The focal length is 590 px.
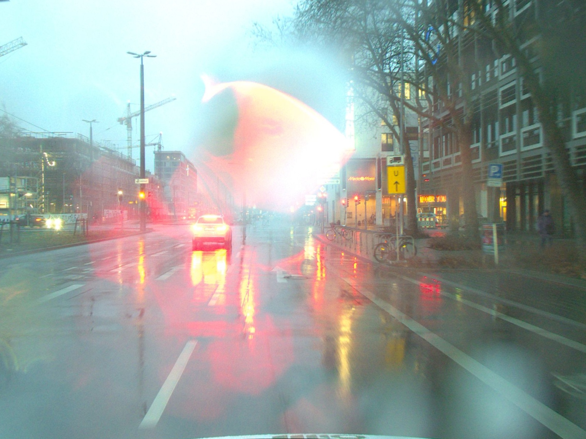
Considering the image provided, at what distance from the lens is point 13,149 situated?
2467 centimetres

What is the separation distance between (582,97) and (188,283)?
65.4 ft

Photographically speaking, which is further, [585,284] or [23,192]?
[23,192]

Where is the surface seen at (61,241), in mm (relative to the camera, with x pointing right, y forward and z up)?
(-12006, 30546, -1119)

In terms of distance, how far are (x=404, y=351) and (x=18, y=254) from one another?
13825 mm

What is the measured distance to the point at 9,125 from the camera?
2458 cm

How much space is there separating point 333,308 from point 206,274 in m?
24.1

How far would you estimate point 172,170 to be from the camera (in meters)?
50.7

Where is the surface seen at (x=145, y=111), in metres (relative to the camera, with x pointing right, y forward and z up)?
(-12.39, 49.59, 8.66)

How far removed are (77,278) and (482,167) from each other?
38.8 ft

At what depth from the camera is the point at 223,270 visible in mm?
28921

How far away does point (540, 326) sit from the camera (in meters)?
8.80

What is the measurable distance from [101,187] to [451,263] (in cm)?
3726

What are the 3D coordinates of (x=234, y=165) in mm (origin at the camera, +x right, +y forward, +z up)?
(-5021, 50934, 4454)

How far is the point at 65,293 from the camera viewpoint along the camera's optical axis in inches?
459

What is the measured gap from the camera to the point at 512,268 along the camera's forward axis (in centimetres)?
1745

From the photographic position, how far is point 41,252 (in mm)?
22951

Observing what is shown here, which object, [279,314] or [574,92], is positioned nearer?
[574,92]

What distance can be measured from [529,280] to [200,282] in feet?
54.0

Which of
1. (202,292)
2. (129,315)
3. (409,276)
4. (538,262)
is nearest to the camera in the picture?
(538,262)

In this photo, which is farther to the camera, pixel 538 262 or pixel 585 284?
pixel 538 262

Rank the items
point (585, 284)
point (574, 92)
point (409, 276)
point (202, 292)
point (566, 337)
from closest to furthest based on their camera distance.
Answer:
point (566, 337), point (585, 284), point (409, 276), point (574, 92), point (202, 292)

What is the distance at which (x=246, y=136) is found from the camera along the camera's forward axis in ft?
167
